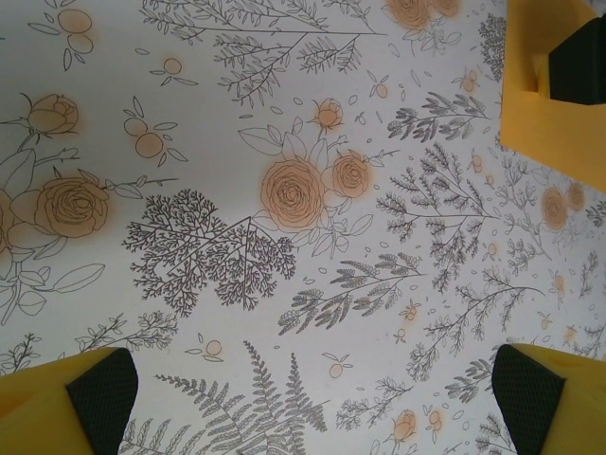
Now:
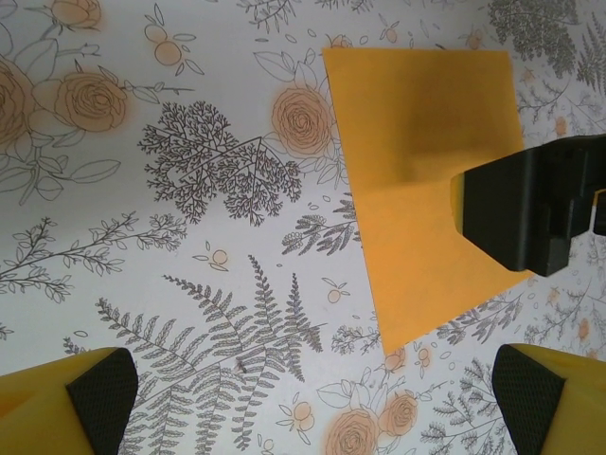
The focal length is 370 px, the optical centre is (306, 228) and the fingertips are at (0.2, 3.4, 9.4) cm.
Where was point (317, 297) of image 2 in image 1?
[318, 374]
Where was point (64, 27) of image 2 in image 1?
[42, 135]
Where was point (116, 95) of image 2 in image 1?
[98, 196]
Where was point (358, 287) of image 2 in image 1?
[361, 358]
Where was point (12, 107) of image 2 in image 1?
out of view
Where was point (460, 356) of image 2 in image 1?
[474, 414]
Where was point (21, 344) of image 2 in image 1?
out of view
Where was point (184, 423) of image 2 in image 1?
out of view
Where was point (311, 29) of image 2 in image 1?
[297, 97]
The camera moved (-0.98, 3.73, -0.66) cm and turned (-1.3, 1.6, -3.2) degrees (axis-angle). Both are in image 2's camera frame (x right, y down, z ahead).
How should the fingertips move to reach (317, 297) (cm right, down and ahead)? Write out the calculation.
Same point in image 1: (318, 374)
Lens distortion: small
Without the rotation = (318, 374) rotated by (1.3, -1.6, 3.2) degrees = (300, 365)
Disparity in y = 365 - 297 = 68 px
Pixels from centre = 365 - 228 = 137 px
Depth = (focal length × move down - pixels from centre × move ahead) / disparity = (370 × 3.73 - 137 × (-0.66)) / 68 = (1380.1 - (-90.42)) / 68 = 1470.52 / 68 = 21.6 cm
Right of the camera = (x - centre x) × depth / focal length = (317 - 306) × 21.6 / 370 = 0.6 cm
Down from the camera = (y - centre y) × depth / focal length = (297 - 228) × 21.6 / 370 = 4.0 cm
Offset = (right, down, depth) - fingertips = (0.6, 4.0, 21.6) - (0.2, 3.4, 9.4) = (0.4, 0.6, 12.2) cm
Between the fingers? no
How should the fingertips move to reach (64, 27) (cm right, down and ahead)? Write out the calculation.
Same point in image 1: (42, 135)
Lens distortion: small
Without the rotation = (42, 135) rotated by (1.3, -1.6, 3.2) degrees = (30, 109)
Disparity in y = 109 - 27 = 82 px
Pixels from centre = 109 - 228 = -119 px
Depth = (focal length × move down - pixels from centre × move ahead) / disparity = (370 × 3.73 - (-119) × (-0.66)) / 82 = (1380.1 - 78.54) / 82 = 1301.56 / 82 = 15.9 cm
Right of the camera ≈ -10.5 cm
Down from the camera ≈ -8.8 cm
Offset = (right, down, depth) - fingertips = (-10.5, -8.8, 15.9) - (0.2, 3.4, 9.4) = (-10.7, -12.2, 6.5) cm
Between the fingers? no
